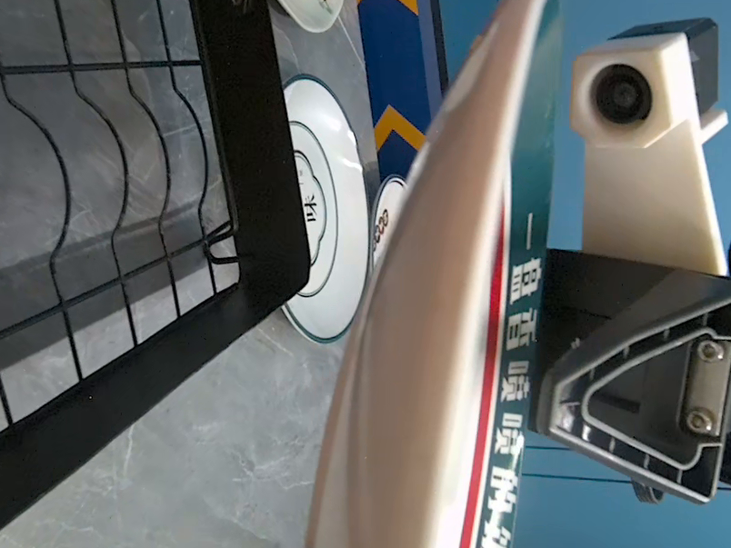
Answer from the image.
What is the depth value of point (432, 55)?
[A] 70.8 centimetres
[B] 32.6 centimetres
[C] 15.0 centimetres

[A] 70.8 centimetres

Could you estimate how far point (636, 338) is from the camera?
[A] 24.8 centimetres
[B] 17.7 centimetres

[B] 17.7 centimetres

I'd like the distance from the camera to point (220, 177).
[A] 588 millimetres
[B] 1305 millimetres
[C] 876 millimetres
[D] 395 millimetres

[D] 395 millimetres

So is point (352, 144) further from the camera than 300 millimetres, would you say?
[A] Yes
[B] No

[A] Yes

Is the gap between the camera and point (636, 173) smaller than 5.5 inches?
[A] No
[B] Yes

[A] No

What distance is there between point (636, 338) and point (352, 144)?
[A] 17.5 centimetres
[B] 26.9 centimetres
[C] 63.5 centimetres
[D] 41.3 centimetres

[D] 41.3 centimetres

